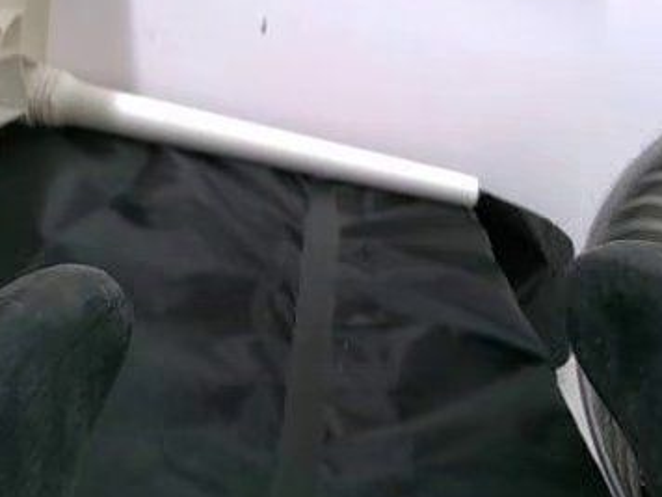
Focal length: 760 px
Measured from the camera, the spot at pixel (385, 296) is 42 centimeters away.
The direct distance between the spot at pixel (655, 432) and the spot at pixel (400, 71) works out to 50 centimeters.
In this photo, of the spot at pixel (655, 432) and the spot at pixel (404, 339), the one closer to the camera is the spot at pixel (655, 432).
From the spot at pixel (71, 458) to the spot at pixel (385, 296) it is 34 centimeters.
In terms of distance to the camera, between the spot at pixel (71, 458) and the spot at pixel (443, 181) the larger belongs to the spot at pixel (443, 181).
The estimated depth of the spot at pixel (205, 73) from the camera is 55 centimeters.
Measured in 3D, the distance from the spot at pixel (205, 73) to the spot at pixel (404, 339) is 27 centimeters.
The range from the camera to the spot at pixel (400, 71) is 56 centimeters.
